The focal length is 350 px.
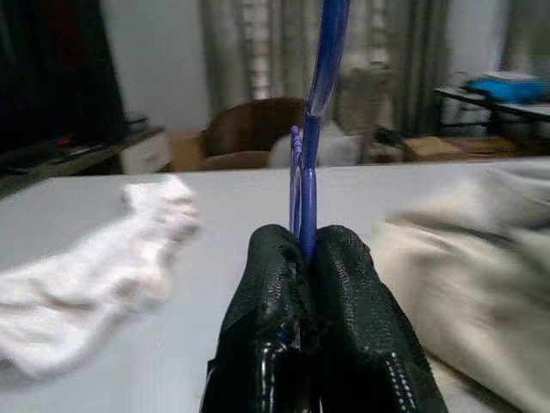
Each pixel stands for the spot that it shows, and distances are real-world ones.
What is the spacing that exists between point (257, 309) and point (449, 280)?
24.4 centimetres

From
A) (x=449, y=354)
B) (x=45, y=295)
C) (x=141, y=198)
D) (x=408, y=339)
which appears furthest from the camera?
(x=141, y=198)

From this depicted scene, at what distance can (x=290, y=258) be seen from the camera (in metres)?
0.077

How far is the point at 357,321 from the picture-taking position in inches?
2.42

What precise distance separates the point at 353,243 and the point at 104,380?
0.893 feet

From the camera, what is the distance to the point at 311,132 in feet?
0.290

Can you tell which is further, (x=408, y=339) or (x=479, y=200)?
(x=479, y=200)

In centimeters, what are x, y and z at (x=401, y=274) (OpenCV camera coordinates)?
(9.8, 5.1, 26.5)

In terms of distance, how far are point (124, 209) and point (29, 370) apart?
36.7 centimetres

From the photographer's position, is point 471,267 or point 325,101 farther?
point 471,267

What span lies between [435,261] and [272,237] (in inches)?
9.07

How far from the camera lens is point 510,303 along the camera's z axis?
0.895ft

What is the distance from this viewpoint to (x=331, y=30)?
2.73 inches

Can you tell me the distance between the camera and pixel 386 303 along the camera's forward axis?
0.066 meters

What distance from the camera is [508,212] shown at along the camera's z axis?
0.323m

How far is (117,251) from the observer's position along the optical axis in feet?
1.241

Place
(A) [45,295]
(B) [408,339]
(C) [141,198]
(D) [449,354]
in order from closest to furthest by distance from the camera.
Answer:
1. (B) [408,339]
2. (D) [449,354]
3. (A) [45,295]
4. (C) [141,198]

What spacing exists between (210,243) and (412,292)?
283 millimetres

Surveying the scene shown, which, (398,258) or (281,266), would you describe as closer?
(281,266)

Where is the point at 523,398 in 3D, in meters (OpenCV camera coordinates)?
(0.150, 0.114, 0.210)

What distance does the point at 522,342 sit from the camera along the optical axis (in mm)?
257

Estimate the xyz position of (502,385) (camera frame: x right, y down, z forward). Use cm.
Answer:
(14.2, 11.0, 21.6)

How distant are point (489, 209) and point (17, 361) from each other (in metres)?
0.438
